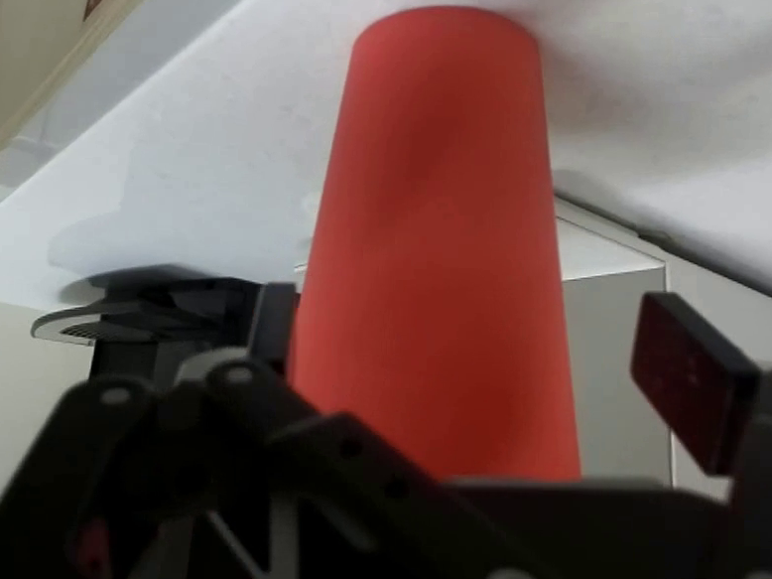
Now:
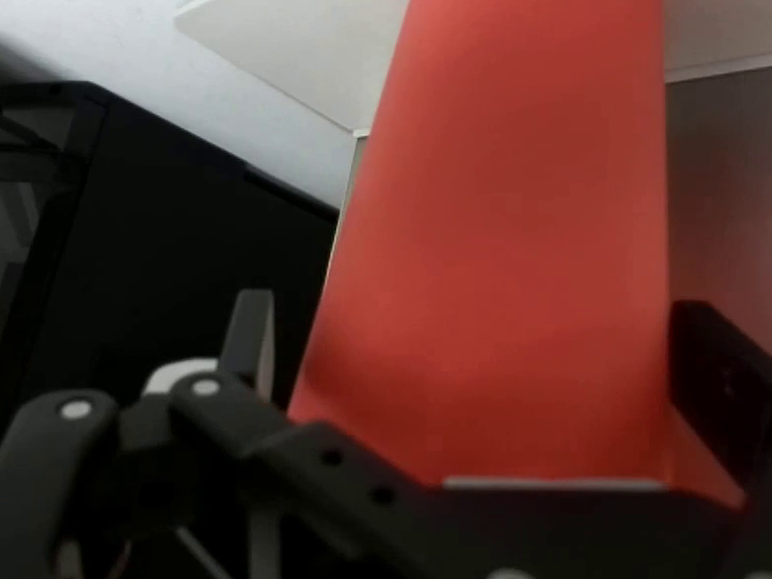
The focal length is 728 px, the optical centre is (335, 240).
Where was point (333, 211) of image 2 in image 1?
hidden
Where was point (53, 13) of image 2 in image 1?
[213, 252]
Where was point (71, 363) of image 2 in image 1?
hidden
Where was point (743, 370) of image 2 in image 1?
on the gripper
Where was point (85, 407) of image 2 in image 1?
on the gripper
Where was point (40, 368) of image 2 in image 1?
hidden
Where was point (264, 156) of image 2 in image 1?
hidden
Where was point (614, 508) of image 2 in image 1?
on the gripper
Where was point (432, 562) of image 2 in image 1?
on the gripper
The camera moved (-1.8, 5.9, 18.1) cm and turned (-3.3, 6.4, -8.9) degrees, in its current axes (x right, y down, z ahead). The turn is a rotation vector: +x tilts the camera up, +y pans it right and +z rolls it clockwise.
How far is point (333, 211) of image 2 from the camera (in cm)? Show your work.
Same point in image 1: hidden, so can't triangulate
Estimated depth ≈ 49.6 cm
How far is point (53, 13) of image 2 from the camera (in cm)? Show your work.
Same point in image 1: (213, 252)
Lens distortion: small
Without the rotation = (213, 252) rotated by (3.3, -6.4, 8.9) degrees = (130, 184)
Disparity in y = 184 − 13 = 171 px
Pixels from centre = 184 − 240 = -56 px
Depth = (focal length × move down − pixels from centre × move ahead) ÷ disparity = (728 × 5.9 − (-56) × 18.1) ÷ 171 = (4295.2 − (-1013.6)) ÷ 171 = 5308.8 ÷ 171 = 31.0 cm
